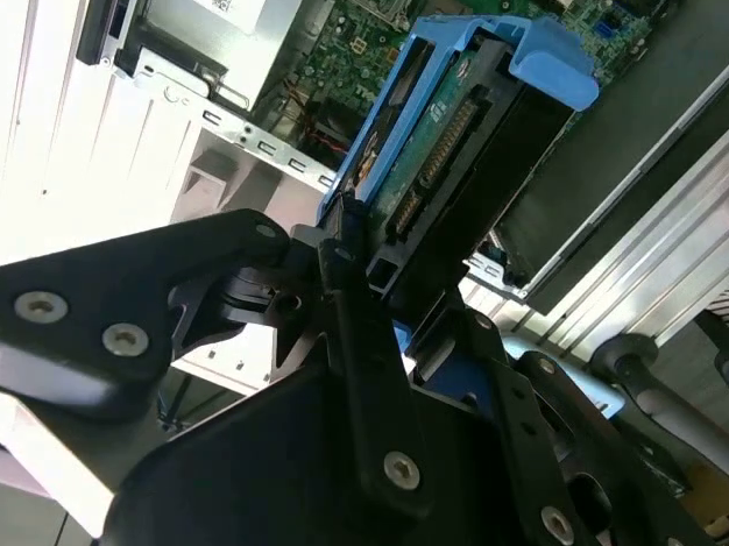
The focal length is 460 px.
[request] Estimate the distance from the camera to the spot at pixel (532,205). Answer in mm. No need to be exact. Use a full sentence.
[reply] In this image, the depth of the spot at pixel (532,205) is roughly 433 mm.
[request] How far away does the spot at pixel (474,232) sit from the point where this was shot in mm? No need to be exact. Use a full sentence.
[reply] Relative to the camera, the spot at pixel (474,232) sits at a depth of 125 mm.
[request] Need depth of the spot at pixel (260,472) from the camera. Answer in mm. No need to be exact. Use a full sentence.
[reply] From the lens, the spot at pixel (260,472) is about 63 mm away.
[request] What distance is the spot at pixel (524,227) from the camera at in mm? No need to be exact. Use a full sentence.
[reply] The depth at the spot at pixel (524,227) is 424 mm.
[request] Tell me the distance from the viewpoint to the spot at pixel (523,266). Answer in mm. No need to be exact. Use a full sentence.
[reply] The range from the camera to the spot at pixel (523,266) is 375 mm.
